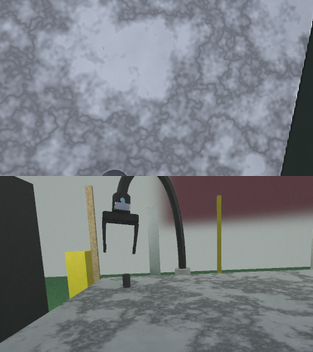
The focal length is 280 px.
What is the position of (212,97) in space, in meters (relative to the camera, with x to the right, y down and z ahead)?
(0.061, 0.010, 0.304)

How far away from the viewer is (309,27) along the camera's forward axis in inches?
12.60

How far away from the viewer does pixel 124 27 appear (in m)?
0.29

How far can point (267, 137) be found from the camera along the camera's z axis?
1.025 feet

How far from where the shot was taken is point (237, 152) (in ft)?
1.01

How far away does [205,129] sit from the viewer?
11.93 inches

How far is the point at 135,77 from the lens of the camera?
0.29 meters

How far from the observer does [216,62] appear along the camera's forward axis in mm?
305

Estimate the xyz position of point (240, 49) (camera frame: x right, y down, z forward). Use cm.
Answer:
(9.2, -4.2, 30.8)

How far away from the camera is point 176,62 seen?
0.980 ft

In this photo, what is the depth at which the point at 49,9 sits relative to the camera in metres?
0.28
